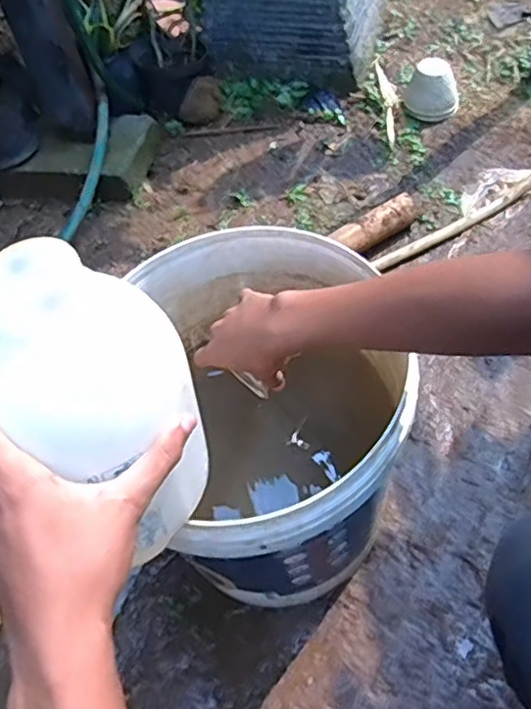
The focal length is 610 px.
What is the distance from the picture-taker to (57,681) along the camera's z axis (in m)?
0.331

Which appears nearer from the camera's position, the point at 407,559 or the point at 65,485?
the point at 65,485

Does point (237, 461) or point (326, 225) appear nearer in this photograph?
point (237, 461)

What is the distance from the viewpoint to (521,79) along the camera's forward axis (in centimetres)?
135.0

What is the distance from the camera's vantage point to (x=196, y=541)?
0.518 meters

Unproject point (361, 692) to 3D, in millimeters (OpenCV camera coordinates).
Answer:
(112, 370, 747)

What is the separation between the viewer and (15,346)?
0.343m

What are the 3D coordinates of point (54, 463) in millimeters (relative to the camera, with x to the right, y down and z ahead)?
(-112, 55, 364)

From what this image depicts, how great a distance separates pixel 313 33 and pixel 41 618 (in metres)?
1.339

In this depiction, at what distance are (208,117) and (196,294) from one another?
2.788 ft

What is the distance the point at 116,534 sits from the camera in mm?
359

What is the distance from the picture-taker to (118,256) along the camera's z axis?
3.971 ft

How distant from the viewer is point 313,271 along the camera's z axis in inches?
26.90

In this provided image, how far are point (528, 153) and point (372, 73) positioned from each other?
1.492 feet

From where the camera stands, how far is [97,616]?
346 millimetres

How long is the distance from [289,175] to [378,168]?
0.642 ft

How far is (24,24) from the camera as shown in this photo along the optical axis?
110.8 cm

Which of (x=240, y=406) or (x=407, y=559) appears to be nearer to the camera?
(x=240, y=406)

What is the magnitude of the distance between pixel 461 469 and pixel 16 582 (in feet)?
2.169

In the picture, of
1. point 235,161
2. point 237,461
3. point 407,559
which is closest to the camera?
point 237,461

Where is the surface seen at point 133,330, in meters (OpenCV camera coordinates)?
(-0.077, -0.017, 0.382)

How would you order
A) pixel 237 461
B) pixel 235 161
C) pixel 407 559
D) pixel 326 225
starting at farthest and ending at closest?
pixel 235 161
pixel 326 225
pixel 407 559
pixel 237 461

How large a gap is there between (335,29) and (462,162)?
43.4 cm
